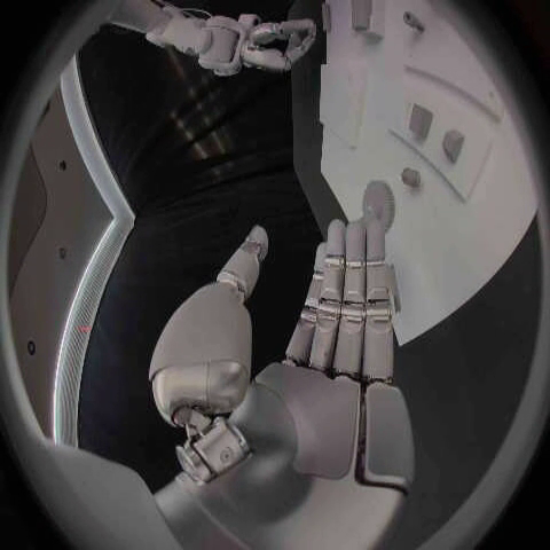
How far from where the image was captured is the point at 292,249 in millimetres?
975

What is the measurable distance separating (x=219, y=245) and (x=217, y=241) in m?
0.047

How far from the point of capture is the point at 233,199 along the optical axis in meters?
1.271

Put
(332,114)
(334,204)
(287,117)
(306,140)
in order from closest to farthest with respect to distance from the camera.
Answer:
(332,114) → (334,204) → (306,140) → (287,117)

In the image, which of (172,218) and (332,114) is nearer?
(332,114)

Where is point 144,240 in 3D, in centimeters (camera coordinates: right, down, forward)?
(-129.0, -28.1, 116.6)

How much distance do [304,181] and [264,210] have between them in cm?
65.2

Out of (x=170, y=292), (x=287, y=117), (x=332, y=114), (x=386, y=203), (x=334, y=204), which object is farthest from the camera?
(x=287, y=117)

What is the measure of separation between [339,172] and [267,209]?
95.3cm

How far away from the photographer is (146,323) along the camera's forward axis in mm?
778

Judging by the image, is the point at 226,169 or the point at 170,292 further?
the point at 226,169

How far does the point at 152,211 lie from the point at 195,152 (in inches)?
30.31

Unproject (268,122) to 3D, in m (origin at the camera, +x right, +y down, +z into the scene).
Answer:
(-0.079, -1.052, 1.077)

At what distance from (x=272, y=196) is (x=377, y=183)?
1181mm

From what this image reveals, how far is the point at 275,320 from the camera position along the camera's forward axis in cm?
77.5

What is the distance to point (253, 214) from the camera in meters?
1.149

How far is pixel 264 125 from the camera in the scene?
43.04 inches

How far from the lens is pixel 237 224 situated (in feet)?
3.642

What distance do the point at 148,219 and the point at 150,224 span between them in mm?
121

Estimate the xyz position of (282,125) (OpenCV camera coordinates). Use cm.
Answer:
(3.9, -105.3, 111.5)

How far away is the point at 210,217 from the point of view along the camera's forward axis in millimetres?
1185

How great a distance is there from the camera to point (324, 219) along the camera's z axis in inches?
16.36
